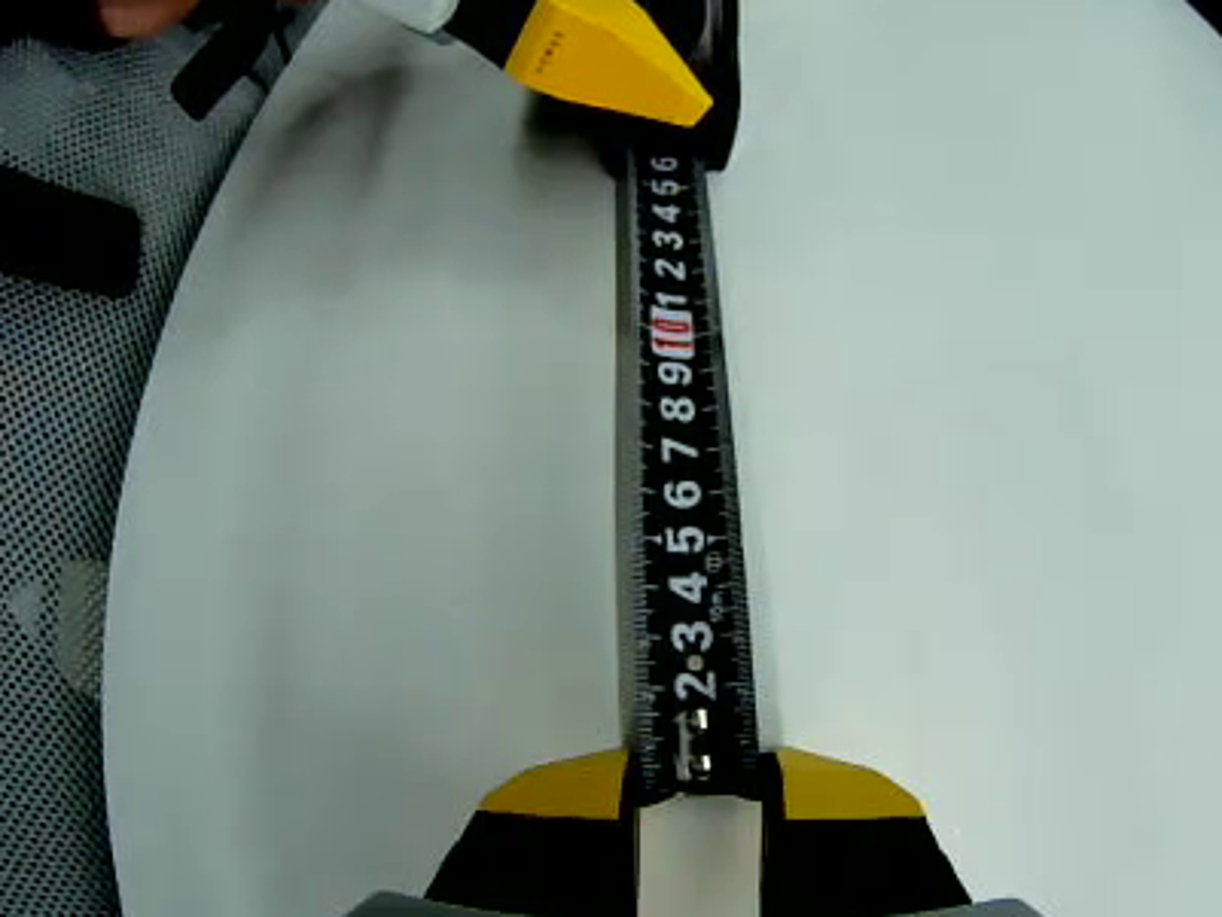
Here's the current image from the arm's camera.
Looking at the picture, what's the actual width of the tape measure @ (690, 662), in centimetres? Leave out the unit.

2.1

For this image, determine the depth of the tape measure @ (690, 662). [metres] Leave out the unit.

0.112

